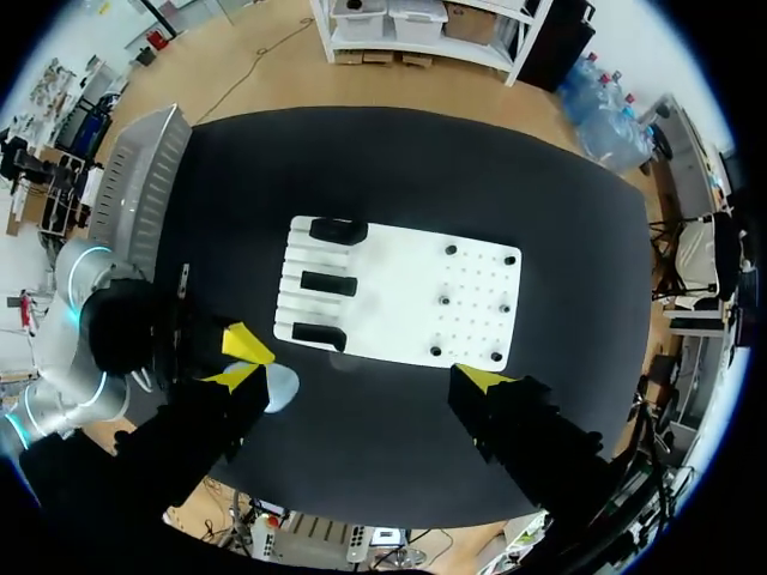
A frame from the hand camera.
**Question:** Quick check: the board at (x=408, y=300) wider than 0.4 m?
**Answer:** no

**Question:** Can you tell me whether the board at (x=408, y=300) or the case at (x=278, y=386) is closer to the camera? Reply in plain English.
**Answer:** Of the board at (x=408, y=300) and the case at (x=278, y=386), nearest the camera position is the case.

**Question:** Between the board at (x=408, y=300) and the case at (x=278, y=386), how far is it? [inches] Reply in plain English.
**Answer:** Going straight from the case at (x=278, y=386) to the board at (x=408, y=300) covers 7.1 in.

